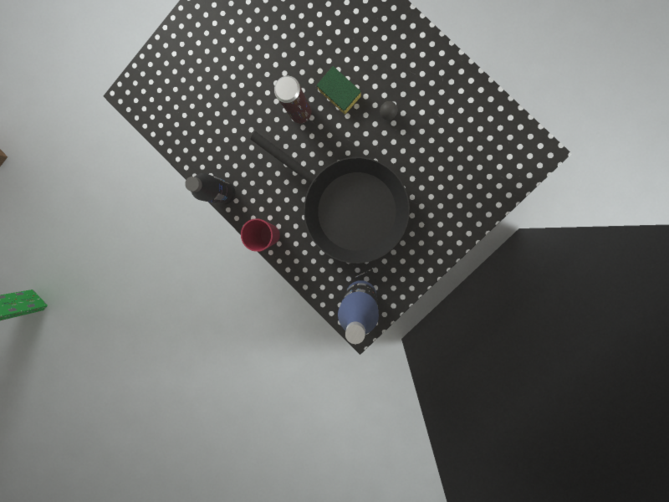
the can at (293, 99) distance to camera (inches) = 25.7
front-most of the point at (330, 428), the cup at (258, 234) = cup at (258, 234)
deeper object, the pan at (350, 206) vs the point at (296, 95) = pan at (350, 206)
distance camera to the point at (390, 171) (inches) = 28.6
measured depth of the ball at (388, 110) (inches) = 28.5
